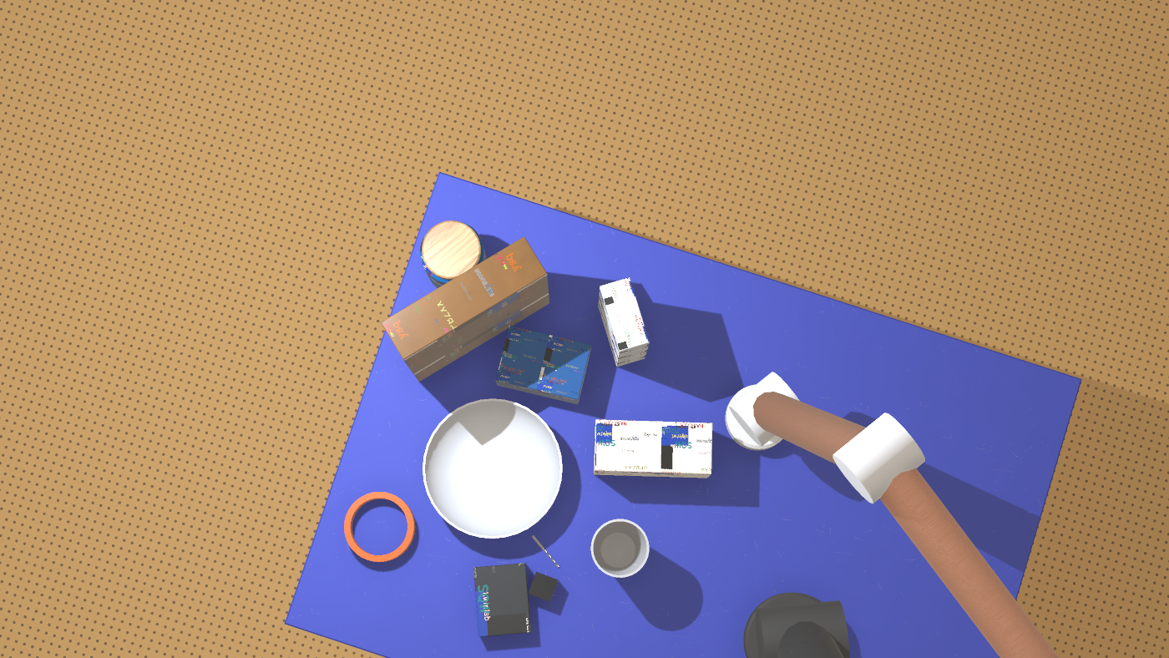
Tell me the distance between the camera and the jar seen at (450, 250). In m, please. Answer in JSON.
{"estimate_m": 2.66}
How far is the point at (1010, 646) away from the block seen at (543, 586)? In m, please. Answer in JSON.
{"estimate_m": 0.74}
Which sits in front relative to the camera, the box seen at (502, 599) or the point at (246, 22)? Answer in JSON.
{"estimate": "box seen at (502, 599)"}
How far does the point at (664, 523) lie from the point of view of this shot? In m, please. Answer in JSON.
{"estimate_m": 2.74}
